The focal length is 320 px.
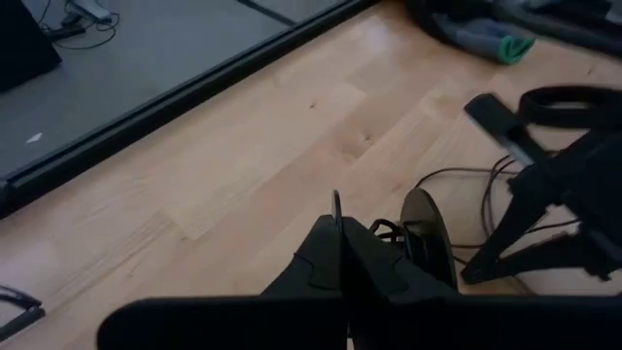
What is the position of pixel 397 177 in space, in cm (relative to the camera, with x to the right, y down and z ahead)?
(7.7, 0.0, 28.6)

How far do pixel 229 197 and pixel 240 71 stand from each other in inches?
6.61

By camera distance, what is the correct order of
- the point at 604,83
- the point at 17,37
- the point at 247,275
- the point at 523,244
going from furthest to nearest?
the point at 17,37, the point at 604,83, the point at 523,244, the point at 247,275

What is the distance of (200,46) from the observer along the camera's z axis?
1777 mm

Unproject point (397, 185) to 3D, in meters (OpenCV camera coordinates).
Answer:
(0.076, 0.007, 0.281)

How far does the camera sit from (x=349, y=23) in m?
0.452

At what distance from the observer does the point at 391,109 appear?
34.2 centimetres

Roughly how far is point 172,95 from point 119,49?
1794mm

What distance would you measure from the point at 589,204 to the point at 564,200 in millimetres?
12

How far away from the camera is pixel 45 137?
1.306 metres

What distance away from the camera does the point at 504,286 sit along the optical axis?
0.752 feet

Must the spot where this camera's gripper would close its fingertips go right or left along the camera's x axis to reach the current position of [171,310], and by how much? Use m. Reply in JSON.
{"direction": "left", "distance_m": 0.026}

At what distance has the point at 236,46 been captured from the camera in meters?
1.785

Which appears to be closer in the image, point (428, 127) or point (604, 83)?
point (428, 127)

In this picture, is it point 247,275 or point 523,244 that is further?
point 523,244

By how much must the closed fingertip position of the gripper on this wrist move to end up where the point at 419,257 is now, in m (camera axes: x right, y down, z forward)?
(0.035, 0.015, 0.025)

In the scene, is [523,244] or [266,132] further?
[266,132]

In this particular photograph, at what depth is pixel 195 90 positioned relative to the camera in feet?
1.064

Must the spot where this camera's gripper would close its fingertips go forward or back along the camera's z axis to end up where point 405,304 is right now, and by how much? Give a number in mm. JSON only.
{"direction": "back", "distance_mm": 56}

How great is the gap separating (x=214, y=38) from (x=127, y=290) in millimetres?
1890

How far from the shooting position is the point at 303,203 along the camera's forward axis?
0.870ft

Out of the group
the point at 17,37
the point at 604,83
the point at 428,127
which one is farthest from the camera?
the point at 17,37

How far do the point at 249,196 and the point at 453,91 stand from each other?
0.871 feet

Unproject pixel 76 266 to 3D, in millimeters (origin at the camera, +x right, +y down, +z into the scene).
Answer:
(-172, 65, 226)

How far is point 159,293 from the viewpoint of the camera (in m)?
0.217

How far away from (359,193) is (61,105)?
1697 mm

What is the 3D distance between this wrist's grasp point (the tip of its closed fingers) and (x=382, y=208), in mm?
163
